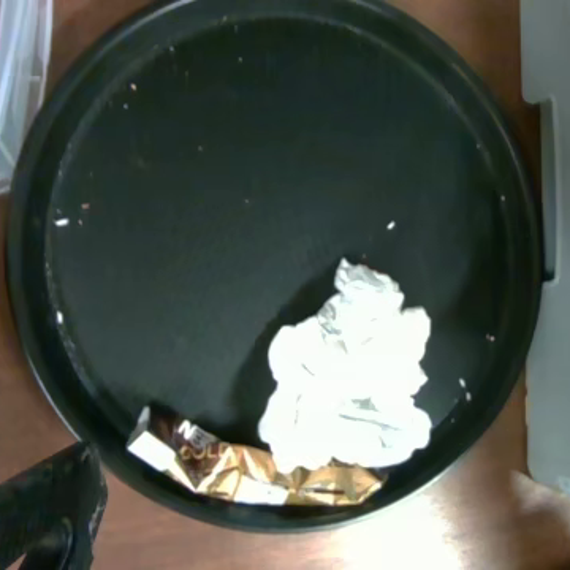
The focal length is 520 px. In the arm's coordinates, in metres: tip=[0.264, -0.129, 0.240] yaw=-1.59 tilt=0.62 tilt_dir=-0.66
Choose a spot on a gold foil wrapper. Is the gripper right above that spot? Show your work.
Gold foil wrapper: pixel (224, 469)
Where the gripper would land: (201, 348)
Offset right in the image: about 0.012 m
Offset up in the image: about -0.072 m
Image right, in the arm's axes = (cos(yaw), sin(yaw)) = (cos(-1.59), sin(-1.59)) = (-0.019, -1.000)
Image up, in the arm's axes = (-sin(yaw), cos(yaw)) = (1.000, -0.019)
Move = offset right * image right + offset up * image up = 0.012 * (-0.019, -1.000) + (-0.072) * (1.000, -0.019) = (-0.072, -0.011) m
Goal = tip + move = (0.264, -0.129) + (-0.072, -0.011) = (0.192, -0.140) m
Length of the move = sqrt((-0.072)^2 + (-0.011)^2) = 0.073 m
Lined up (within 0.02 m)? 0.073 >= 0.02, so no
